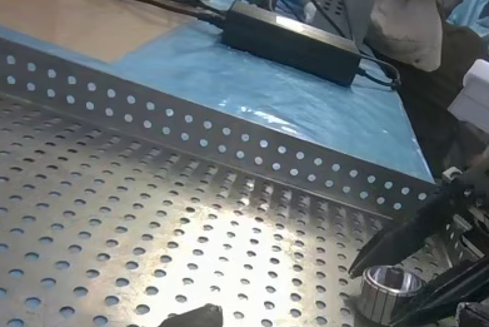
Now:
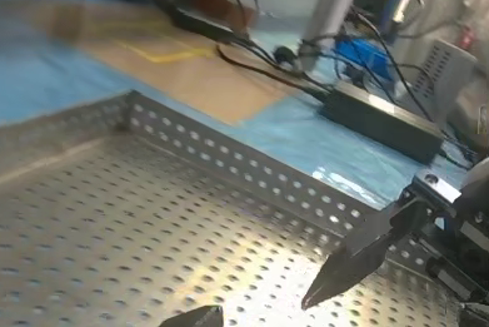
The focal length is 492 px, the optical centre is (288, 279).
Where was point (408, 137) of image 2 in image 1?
[323, 57]
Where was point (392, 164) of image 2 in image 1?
[308, 90]
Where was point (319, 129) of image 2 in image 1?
[220, 58]
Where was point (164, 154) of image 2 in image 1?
[14, 102]
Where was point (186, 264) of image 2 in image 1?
[47, 237]
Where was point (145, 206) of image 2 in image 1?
out of view
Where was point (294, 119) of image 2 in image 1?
[190, 50]
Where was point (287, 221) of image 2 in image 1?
[184, 165]
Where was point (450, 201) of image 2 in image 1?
moved
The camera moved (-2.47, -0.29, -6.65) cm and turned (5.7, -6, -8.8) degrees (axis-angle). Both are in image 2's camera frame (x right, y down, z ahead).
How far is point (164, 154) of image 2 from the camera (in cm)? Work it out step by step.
Same point in image 1: (14, 102)
Lens distortion: too large to triangulate
Depth by eye ≈ 44.0 cm
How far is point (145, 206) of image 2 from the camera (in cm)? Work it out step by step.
Same point in image 1: out of view, so can't triangulate
Depth by eye ≈ 35.8 cm
